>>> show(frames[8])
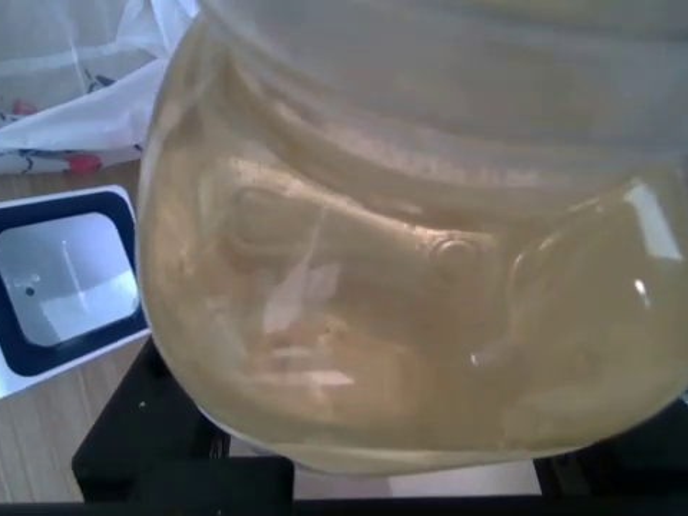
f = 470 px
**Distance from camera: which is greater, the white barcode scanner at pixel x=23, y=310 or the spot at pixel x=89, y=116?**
As for the white barcode scanner at pixel x=23, y=310 and the spot at pixel x=89, y=116, the farther away is the spot at pixel x=89, y=116.

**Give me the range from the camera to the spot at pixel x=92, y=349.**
The scene depth at the spot at pixel x=92, y=349 is 250mm.

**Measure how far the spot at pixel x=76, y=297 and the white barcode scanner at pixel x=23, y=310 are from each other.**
The actual distance between the spot at pixel x=76, y=297 and the white barcode scanner at pixel x=23, y=310 is close to 27mm.

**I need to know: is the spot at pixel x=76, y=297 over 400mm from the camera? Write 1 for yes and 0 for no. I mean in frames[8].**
0

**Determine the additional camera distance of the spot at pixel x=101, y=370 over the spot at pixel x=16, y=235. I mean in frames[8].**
How much farther the spot at pixel x=101, y=370 is than the spot at pixel x=16, y=235 from the camera: 79mm.

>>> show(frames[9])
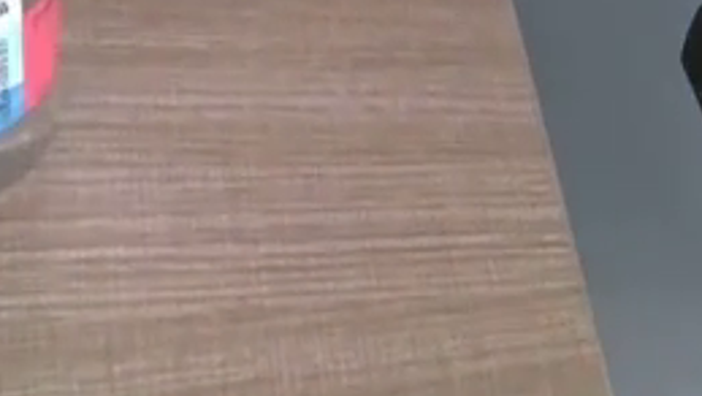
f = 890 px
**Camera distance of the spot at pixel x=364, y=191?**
Looking through the camera, the spot at pixel x=364, y=191 is about 296mm away.

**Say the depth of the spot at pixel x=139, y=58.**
The scene depth at the spot at pixel x=139, y=58 is 284mm.

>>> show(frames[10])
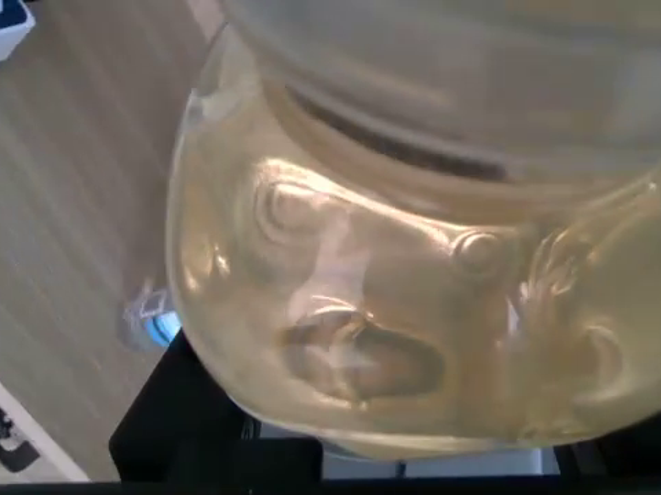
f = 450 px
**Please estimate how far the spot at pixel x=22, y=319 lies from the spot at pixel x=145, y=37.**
Going straight from the spot at pixel x=22, y=319 to the spot at pixel x=145, y=37 covers 358mm.

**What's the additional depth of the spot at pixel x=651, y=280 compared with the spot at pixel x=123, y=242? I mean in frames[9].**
The spot at pixel x=651, y=280 sits deeper in the scene than the spot at pixel x=123, y=242, by 1033mm.

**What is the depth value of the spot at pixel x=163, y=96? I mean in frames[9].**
The camera sees the spot at pixel x=163, y=96 at a depth of 283mm.

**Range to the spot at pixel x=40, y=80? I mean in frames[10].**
By my estimate, the spot at pixel x=40, y=80 is 433mm from the camera.

